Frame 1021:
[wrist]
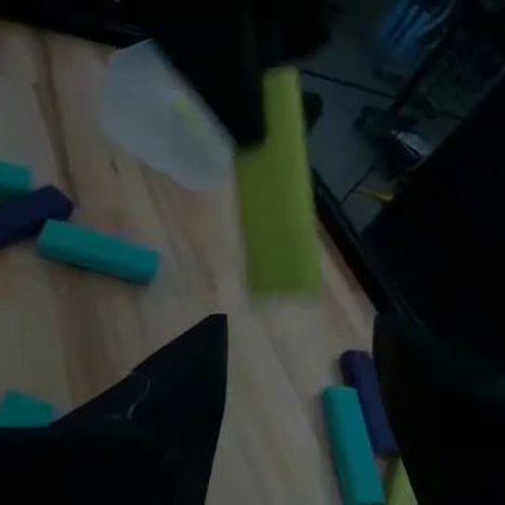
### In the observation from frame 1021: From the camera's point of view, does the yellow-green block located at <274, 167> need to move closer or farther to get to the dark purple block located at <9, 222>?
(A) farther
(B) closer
A

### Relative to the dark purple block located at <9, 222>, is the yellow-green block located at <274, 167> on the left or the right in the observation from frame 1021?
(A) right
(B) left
A

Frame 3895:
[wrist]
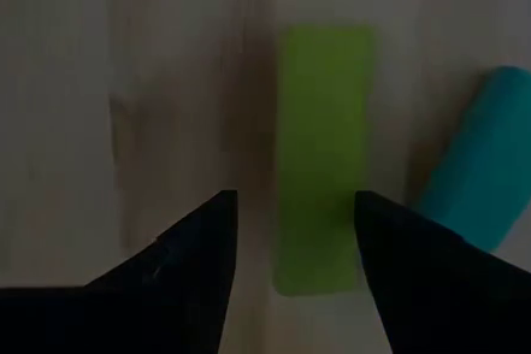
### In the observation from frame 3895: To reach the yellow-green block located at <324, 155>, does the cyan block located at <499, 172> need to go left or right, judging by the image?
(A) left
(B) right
A

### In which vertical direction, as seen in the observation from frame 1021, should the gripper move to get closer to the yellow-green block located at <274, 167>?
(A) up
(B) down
A

